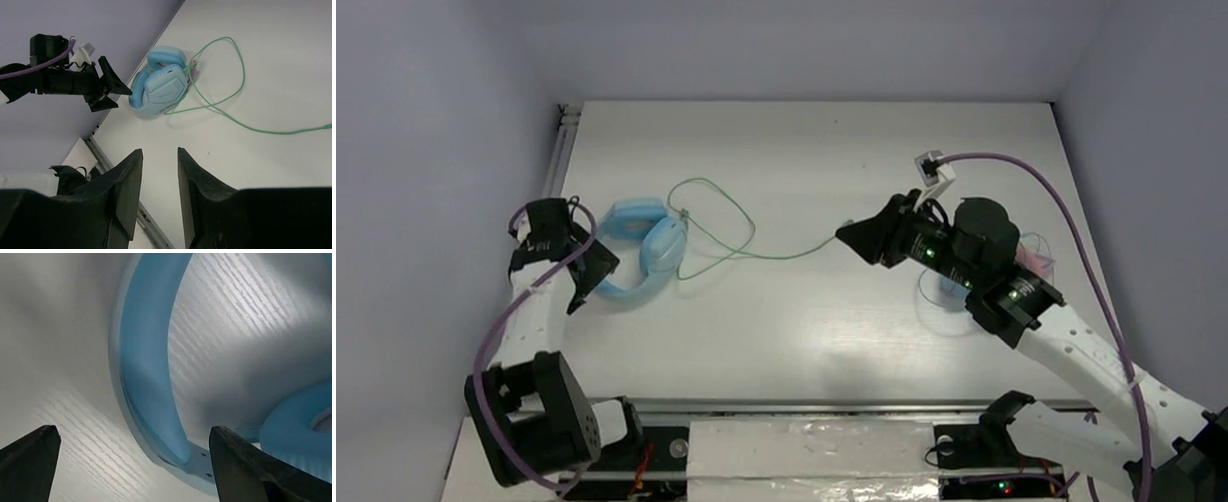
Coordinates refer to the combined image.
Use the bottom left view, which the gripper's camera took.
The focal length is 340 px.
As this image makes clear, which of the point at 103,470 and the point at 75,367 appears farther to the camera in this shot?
the point at 103,470

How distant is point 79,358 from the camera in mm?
197

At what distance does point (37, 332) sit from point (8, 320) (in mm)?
16

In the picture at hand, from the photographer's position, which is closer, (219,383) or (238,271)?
(238,271)

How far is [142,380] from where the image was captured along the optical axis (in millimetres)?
171

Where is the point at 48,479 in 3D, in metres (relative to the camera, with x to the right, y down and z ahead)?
(-0.047, 0.041, 0.134)

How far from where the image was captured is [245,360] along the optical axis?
221mm

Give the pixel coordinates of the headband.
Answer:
(145, 346)

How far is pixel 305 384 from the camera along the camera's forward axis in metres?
0.24

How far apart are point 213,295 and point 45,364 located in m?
0.10

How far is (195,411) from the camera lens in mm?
226

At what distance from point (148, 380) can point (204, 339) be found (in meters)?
0.06

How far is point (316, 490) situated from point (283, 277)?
158 mm

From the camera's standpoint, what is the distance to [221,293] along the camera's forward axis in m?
0.20

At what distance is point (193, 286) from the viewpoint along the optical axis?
0.20 metres

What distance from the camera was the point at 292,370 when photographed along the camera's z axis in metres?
0.23

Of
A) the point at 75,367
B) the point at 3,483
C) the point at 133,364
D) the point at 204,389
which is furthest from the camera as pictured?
the point at 204,389

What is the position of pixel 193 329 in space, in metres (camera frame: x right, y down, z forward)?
(0.016, -0.028, 0.206)
